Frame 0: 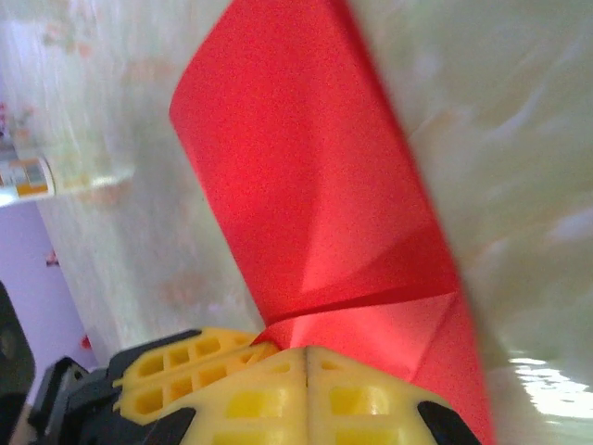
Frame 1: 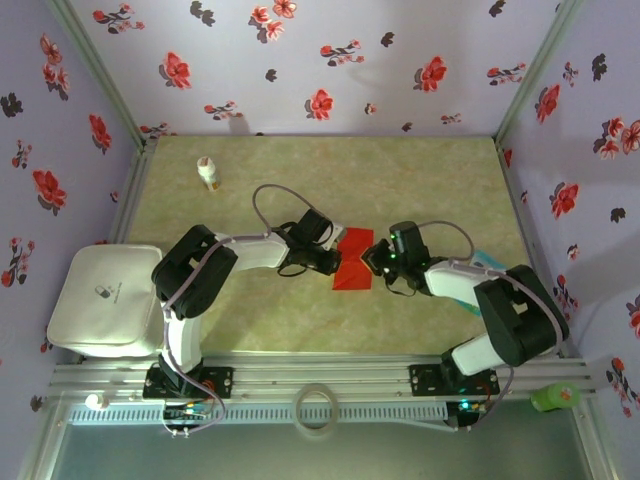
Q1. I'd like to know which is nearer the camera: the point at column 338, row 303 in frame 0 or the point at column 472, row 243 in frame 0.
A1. the point at column 472, row 243 in frame 0

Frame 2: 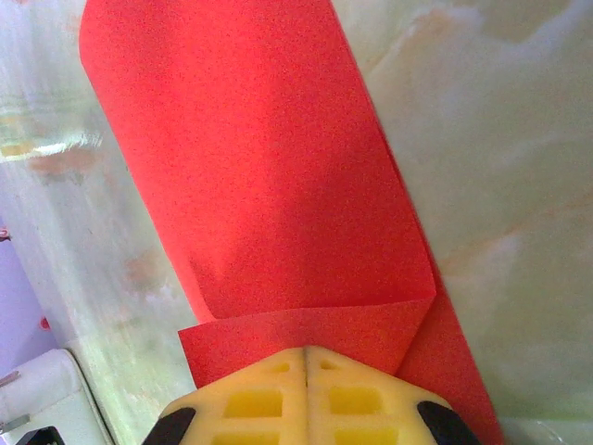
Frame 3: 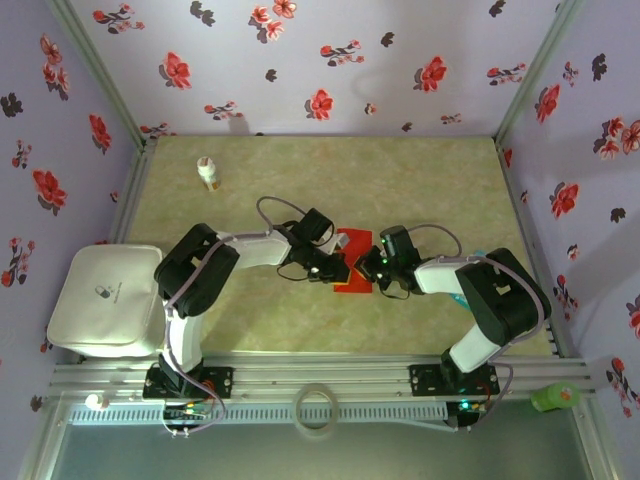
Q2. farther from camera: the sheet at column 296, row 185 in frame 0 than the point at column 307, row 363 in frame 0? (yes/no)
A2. yes

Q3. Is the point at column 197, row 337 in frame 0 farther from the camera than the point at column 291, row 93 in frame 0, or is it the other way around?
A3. the point at column 197, row 337 in frame 0

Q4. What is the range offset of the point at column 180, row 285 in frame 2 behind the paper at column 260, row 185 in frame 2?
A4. about 5.5 cm

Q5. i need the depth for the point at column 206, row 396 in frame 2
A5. about 6.8 cm

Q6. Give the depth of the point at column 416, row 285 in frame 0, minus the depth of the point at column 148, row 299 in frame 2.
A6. -7.3 cm

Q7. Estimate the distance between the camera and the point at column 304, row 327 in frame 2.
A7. about 9.0 cm

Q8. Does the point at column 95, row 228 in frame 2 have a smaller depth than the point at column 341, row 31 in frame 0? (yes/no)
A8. no

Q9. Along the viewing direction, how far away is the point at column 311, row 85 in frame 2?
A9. about 6.7 cm

